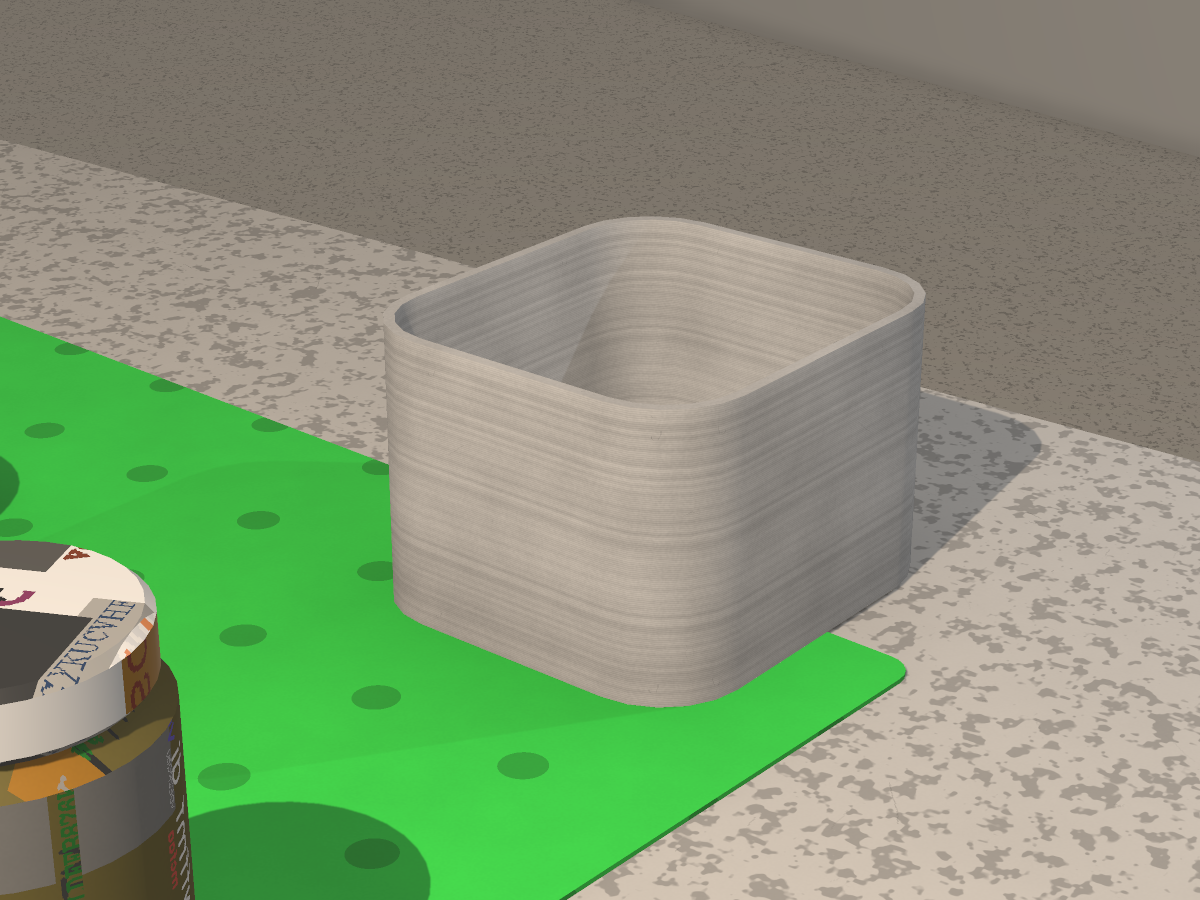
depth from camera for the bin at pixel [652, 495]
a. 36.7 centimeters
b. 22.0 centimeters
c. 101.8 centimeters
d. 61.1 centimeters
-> d. 61.1 centimeters
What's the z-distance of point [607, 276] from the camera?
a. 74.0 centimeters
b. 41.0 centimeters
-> a. 74.0 centimeters
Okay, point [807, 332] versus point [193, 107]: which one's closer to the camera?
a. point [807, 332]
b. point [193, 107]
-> a. point [807, 332]
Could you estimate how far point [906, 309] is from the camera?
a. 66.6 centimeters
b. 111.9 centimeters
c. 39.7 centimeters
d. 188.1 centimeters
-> a. 66.6 centimeters
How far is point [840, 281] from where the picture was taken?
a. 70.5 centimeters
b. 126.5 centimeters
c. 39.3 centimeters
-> a. 70.5 centimeters
